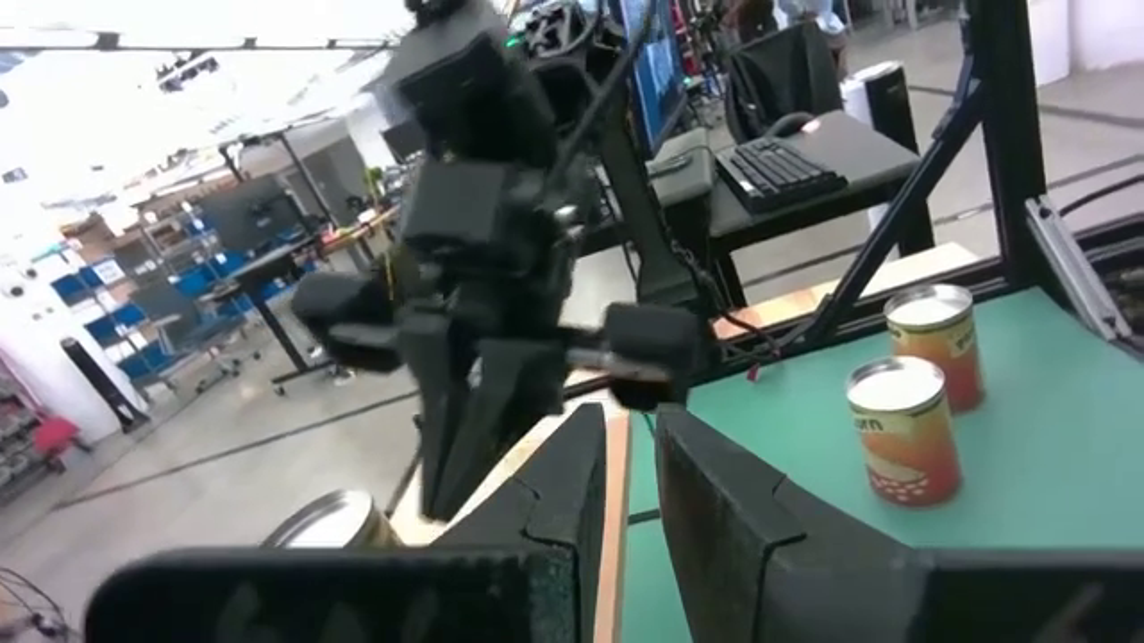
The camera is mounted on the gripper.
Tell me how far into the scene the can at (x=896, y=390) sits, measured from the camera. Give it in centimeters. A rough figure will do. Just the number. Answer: 43
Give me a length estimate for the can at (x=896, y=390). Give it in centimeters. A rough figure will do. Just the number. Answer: 12
